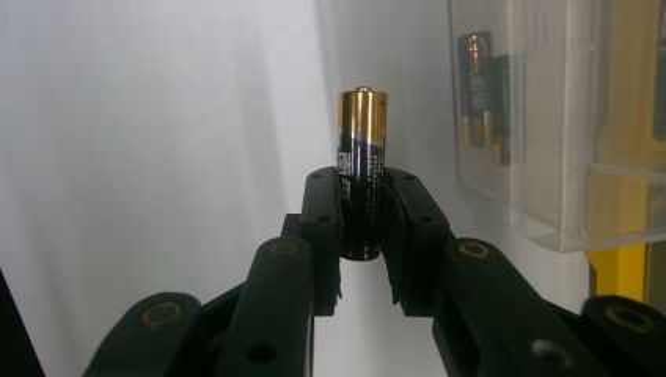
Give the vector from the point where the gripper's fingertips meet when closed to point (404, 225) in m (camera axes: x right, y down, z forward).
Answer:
(0.008, 0.002, -0.031)

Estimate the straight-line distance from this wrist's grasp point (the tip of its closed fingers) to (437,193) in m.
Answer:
0.097

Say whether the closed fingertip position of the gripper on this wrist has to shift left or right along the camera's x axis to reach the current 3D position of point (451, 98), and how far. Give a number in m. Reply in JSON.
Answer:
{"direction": "right", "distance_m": 0.055}

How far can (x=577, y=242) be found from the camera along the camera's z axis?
0.209 metres

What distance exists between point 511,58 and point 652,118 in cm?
7.3

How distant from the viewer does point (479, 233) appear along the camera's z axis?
202mm

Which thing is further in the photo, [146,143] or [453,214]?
[453,214]

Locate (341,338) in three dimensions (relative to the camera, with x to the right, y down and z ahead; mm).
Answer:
(6, 93, 210)

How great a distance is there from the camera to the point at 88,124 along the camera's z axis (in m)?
0.167

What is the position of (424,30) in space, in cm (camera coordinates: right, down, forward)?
(4.7, -8.1, 17.4)

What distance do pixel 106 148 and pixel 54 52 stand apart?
48 mm

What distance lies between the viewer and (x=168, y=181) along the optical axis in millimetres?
177

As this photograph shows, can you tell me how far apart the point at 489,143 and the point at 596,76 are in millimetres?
68

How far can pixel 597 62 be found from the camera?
0.605ft

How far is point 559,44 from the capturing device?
18.2 centimetres

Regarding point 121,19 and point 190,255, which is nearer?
point 121,19

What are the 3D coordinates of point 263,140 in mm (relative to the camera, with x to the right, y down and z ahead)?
(-36, -25, 178)

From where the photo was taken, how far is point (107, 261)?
183mm

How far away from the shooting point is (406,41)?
174mm

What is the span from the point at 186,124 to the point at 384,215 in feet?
0.400

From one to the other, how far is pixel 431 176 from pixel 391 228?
0.110m

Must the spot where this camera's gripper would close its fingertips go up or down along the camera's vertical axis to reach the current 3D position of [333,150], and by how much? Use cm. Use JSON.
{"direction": "up", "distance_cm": 2.7}

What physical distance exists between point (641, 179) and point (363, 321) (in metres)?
0.168

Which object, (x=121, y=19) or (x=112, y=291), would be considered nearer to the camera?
(x=121, y=19)

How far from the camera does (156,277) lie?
18.8 cm
